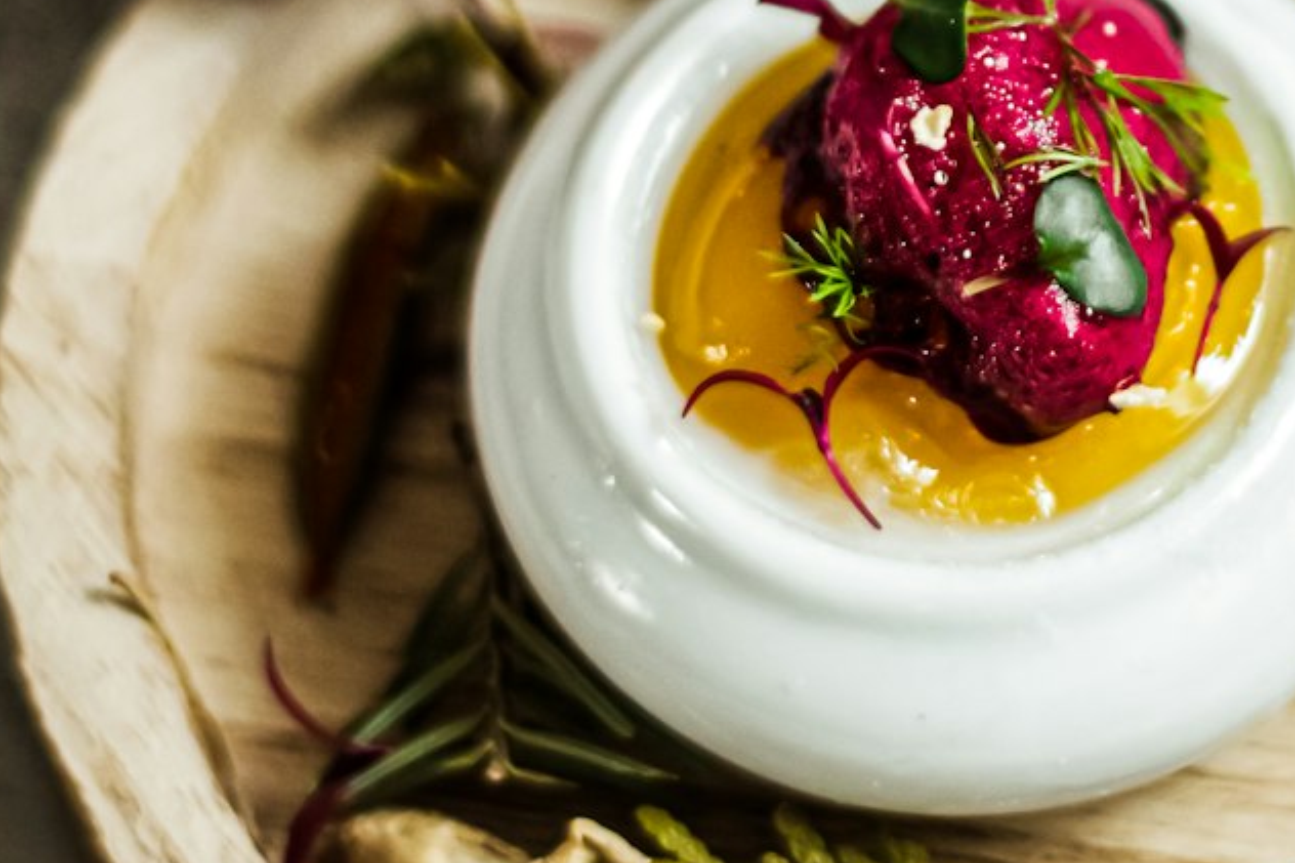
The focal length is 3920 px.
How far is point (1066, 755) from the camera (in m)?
0.37
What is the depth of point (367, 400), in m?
0.41
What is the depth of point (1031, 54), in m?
0.36
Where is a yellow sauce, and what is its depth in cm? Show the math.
Position in the image: (898, 406)
Opposite edges: (658, 296), (1222, 388)
Span in the image = √((1222 - 658)² + (388 - 296)²) = 571 px
Real span ≈ 5.4 cm
Distance = focal length · real span / span in the image = 3920 · 5.4 / 571 = 37.1 cm
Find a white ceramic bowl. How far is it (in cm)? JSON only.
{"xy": [951, 597], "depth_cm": 36.1}
